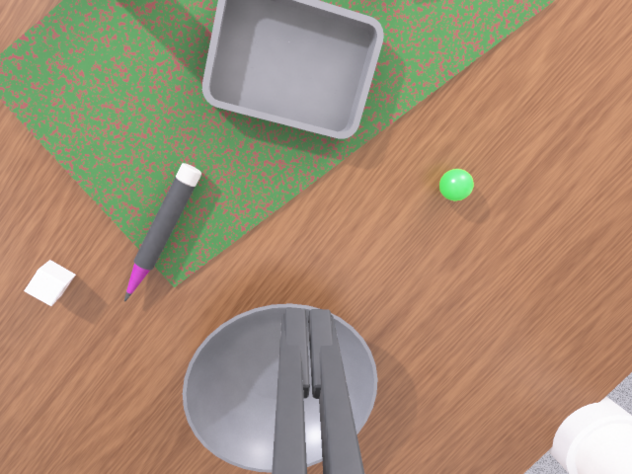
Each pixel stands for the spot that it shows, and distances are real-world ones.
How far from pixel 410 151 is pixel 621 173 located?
19.9 cm

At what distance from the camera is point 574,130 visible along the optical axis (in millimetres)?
379

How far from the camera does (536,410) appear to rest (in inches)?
18.18

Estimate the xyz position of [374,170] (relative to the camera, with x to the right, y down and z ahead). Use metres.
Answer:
(0.048, -0.056, 0.356)

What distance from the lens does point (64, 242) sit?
324mm

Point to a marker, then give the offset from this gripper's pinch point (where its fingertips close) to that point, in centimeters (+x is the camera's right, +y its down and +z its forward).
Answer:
(163, 224), offset (-11.5, -3.5, 18.1)

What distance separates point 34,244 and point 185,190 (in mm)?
134

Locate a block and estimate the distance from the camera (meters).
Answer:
(49, 282), 0.308 meters

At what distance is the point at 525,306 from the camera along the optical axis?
0.422 meters

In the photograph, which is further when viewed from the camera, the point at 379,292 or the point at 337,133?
the point at 379,292

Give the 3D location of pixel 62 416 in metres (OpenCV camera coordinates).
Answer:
(-0.231, 0.163, 0.365)

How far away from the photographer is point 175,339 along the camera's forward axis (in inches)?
14.36

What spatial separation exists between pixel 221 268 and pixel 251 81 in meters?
0.153

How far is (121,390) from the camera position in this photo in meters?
0.369

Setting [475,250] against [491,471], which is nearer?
[475,250]

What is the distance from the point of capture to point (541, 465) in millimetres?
1428

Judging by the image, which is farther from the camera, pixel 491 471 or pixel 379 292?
pixel 491 471

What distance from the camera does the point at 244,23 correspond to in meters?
0.301

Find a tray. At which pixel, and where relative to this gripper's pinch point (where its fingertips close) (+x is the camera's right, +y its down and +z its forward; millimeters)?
(292,63), offset (-15, -155, 180)

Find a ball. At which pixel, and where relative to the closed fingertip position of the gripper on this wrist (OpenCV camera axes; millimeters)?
[456, 185], offset (114, -67, 212)

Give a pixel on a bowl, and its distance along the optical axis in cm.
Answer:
(248, 387), 38.7 cm

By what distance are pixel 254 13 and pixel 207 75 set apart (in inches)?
2.28
